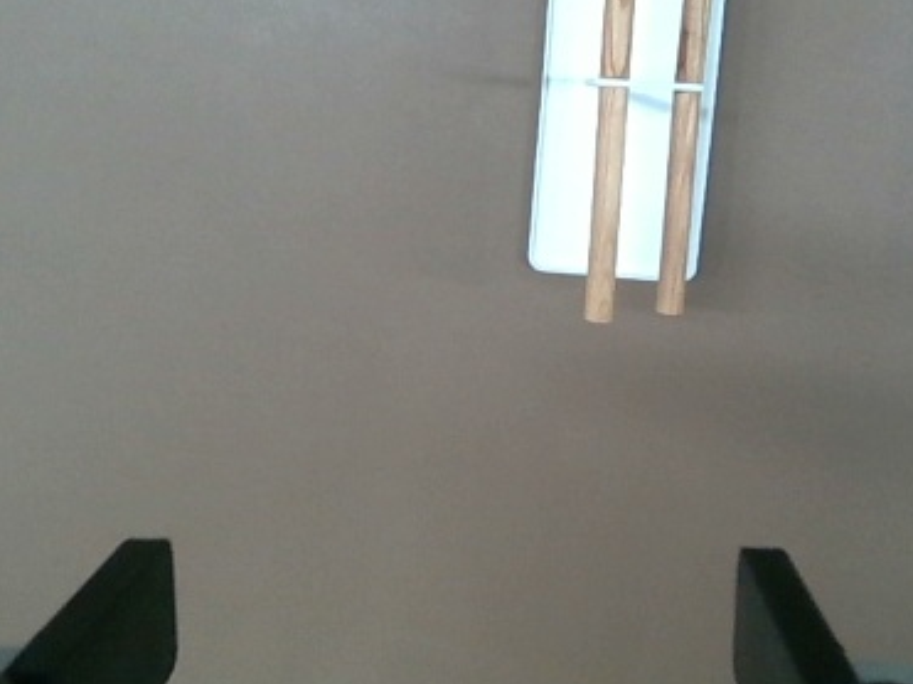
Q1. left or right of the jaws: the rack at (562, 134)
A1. Right, no doubt.

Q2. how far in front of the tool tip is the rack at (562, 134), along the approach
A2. 43.4 cm along the approach axis.

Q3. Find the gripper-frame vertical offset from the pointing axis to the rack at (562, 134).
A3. It's 9.1 cm up.

